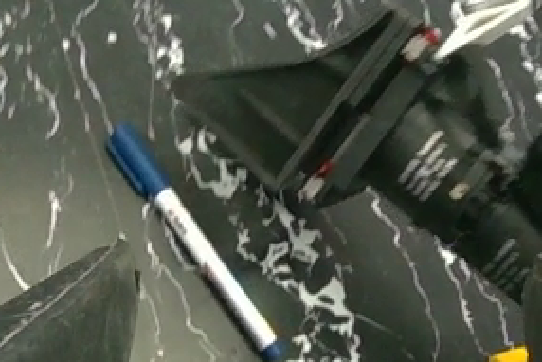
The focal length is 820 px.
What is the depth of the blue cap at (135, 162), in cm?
41.5
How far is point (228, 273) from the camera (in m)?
0.406
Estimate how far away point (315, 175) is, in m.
0.383
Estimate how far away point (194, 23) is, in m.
0.483
